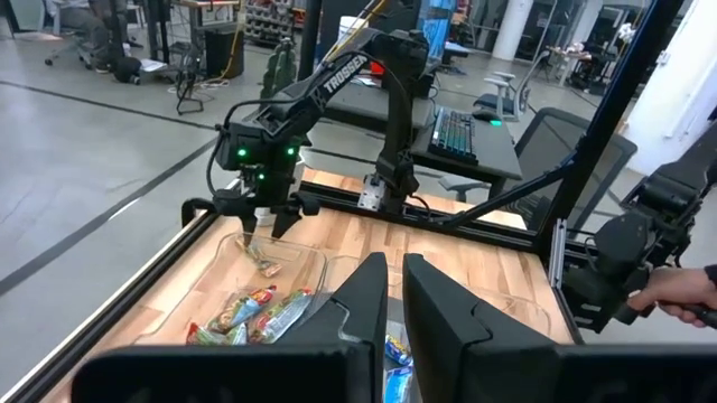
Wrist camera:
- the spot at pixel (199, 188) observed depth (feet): 7.9
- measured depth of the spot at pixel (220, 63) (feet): 14.5
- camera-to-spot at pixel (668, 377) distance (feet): 0.1
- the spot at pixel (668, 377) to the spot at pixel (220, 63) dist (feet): 16.5
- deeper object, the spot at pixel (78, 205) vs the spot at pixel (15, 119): spot at pixel (15, 119)
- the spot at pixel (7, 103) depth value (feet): 10.0
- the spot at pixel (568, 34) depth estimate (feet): 15.5
